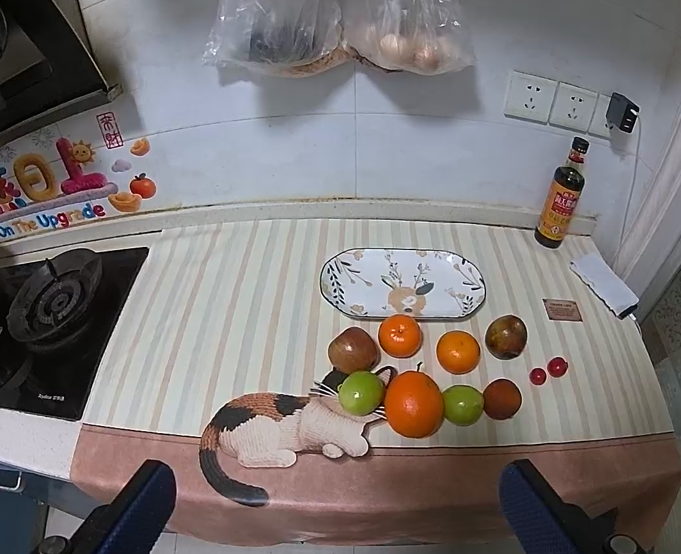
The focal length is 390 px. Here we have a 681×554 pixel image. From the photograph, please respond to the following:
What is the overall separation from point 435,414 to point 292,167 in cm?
51.3

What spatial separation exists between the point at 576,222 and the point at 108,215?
1.055 metres

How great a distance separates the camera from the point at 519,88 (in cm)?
57.6

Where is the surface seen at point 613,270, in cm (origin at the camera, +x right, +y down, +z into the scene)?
(60.5, -4.3, 72.5)

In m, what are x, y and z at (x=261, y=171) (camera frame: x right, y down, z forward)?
(-0.151, -0.207, 0.734)

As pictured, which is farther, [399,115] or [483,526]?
[399,115]

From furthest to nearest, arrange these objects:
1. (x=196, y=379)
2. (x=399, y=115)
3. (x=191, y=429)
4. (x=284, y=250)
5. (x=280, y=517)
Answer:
(x=284, y=250) → (x=399, y=115) → (x=196, y=379) → (x=191, y=429) → (x=280, y=517)

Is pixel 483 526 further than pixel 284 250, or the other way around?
pixel 284 250

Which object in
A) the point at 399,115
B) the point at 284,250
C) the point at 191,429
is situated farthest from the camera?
the point at 284,250

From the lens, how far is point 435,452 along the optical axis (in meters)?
0.460

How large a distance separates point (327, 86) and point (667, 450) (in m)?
0.818

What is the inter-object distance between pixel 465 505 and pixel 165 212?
78.1cm

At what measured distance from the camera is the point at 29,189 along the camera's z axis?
0.705 metres

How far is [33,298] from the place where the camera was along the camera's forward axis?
2.130 ft

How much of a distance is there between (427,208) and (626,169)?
458 mm

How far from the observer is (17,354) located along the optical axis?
1.902 ft

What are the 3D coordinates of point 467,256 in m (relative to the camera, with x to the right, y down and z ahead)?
(0.239, -0.043, 0.718)

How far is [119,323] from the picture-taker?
626 mm

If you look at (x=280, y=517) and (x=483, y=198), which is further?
(x=483, y=198)

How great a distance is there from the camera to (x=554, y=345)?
57.3 cm

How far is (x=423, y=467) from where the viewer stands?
0.446 m

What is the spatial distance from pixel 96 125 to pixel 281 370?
0.598 meters

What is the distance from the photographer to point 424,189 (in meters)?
0.757
